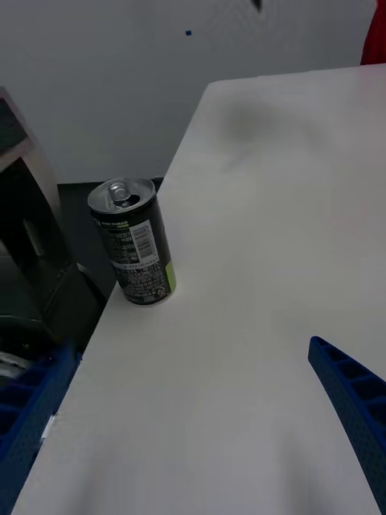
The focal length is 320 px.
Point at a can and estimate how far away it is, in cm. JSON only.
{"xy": [133, 241], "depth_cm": 23.7}
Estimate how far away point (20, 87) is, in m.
1.456
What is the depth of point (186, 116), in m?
1.541
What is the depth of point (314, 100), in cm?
66.6
